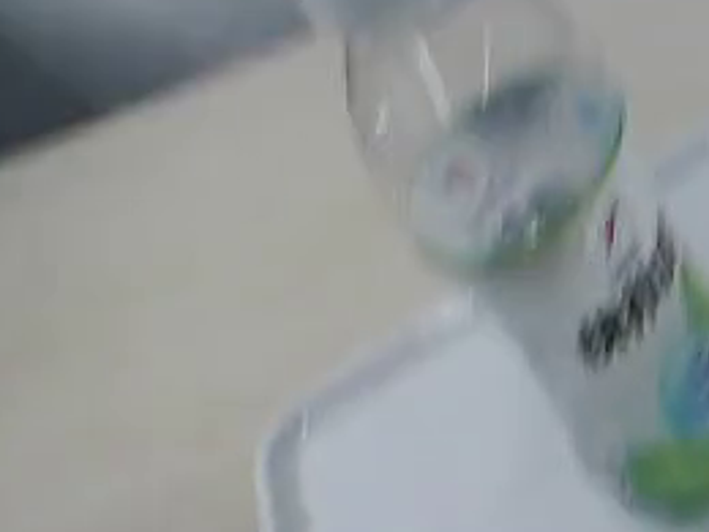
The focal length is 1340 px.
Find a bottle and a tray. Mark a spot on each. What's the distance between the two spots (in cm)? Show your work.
Bottle: at (489, 124), depth: about 33.3 cm
Tray: at (429, 506), depth: about 52.8 cm
Offset in the image plane: about 11.3 cm
Depth offset = 52.8 - 33.3 = 19.5 cm
Straight-line distance = sqrt(offset in the image plane^2 + depth offset^2) = sqrt(11.3^2 + 19.5^2) = 22.5 cm
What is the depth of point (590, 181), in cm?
35.0
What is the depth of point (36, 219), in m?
0.898
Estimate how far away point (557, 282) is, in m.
0.365
